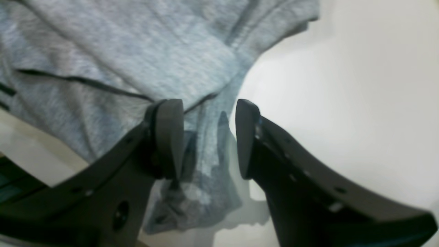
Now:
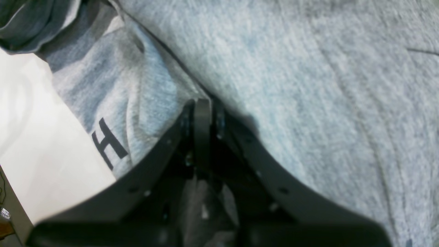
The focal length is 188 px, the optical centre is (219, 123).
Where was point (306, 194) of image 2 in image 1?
on the gripper
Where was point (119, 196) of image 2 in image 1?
on the gripper
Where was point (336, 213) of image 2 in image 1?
on the gripper
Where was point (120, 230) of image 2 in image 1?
on the gripper
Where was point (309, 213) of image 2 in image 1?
on the gripper
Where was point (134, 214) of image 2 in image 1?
on the gripper
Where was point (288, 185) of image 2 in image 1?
on the gripper
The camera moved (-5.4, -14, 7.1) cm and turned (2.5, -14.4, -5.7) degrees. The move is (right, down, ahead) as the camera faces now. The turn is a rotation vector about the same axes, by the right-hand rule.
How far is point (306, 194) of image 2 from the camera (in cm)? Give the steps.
Same point in image 1: it moves with the camera, so can't triangulate
Depth ≈ 5.8 cm
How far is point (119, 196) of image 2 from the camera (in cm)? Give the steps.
Same point in image 1: it moves with the camera, so can't triangulate
Depth ≈ 5.5 cm
